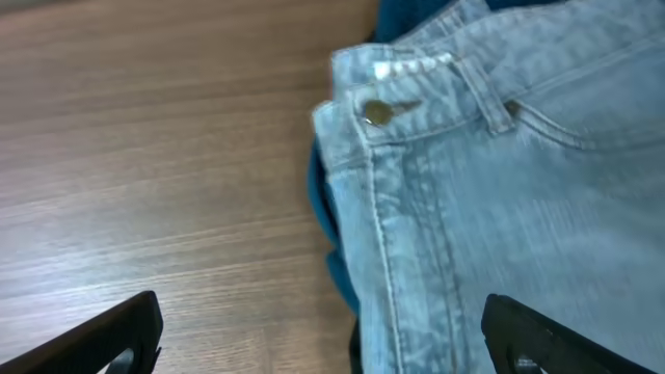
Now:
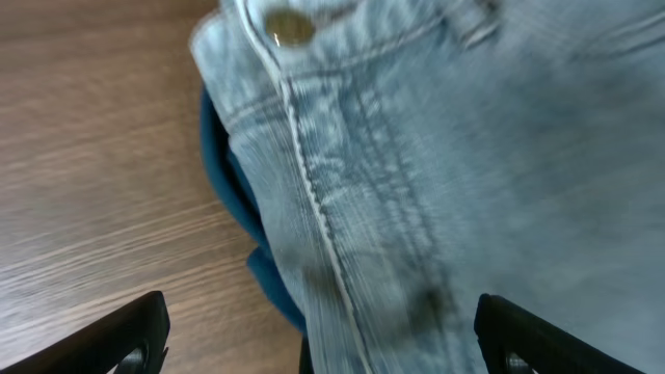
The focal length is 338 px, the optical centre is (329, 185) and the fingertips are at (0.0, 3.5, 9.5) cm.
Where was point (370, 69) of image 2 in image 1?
[425, 143]
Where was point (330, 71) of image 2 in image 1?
[399, 143]
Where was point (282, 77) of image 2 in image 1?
[368, 143]
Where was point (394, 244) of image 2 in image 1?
[424, 255]
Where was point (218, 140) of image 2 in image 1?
[320, 174]
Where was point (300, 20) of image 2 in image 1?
[385, 108]
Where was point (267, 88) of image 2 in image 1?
[358, 148]
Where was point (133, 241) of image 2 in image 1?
[253, 232]
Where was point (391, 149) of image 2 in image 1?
[432, 195]
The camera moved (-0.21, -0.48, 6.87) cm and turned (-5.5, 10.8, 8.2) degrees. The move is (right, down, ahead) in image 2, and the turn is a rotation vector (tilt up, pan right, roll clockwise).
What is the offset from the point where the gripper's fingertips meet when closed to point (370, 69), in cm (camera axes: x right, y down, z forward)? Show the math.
Same point in image 1: (425, 143)
Lens distortion: small
With the camera's turn undone = (425, 143) rotated by (5.5, -10.8, -8.2) degrees = (351, 103)
Shift in y = 103 - 69 = 34 px
Pixels from centre = 103 - 185 = -82 px
Depth = (focal length · move down - pixels from centre · move ahead) / shift = (338 · (-0.48) - (-82) · 6.87) / 34 = (-162.24 - (-563.34)) / 34 = 401.1 / 34 = 11.8 cm
Right of the camera = (x - centre x) · depth / focal length = (370 - 329) · 11.8 / 338 = 1.4 cm
Down from the camera = (y - centre y) · depth / focal length = (69 - 185) · 11.8 / 338 = -4.0 cm
From the fingertips = (right, down, depth) - fingertips = (1.4, -4.0, 11.8) - (0.0, 3.5, 9.5) = (1.4, -7.5, 2.3) cm
Between the fingers? no
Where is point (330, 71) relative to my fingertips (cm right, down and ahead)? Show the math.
Same point in image 1: (399, 143)
Lens distortion: small
With the camera's turn undone = (399, 143) rotated by (5.5, -10.8, -8.2) degrees = (326, 106)
Shift in y = 106 - 71 = 35 px
Pixels from centre = 106 - 185 = -79 px
Depth = (focal length · move down - pixels from centre · move ahead) / shift = (338 · (-0.48) - (-79) · 6.87) / 35 = (-162.24 - (-542.73)) / 35 = 380.49 / 35 = 10.9 cm
Right of the camera = (x - centre x) · depth / focal length = (330 - 329) · 10.9 / 338 = 0.0 cm
Down from the camera = (y - centre y) · depth / focal length = (71 - 185) · 10.9 / 338 = -3.7 cm
From the fingertips = (right, down, depth) - fingertips = (0.0, -3.7, 10.9) - (0.0, 3.5, 9.5) = (0.0, -7.2, 1.4) cm
Between the fingers? no
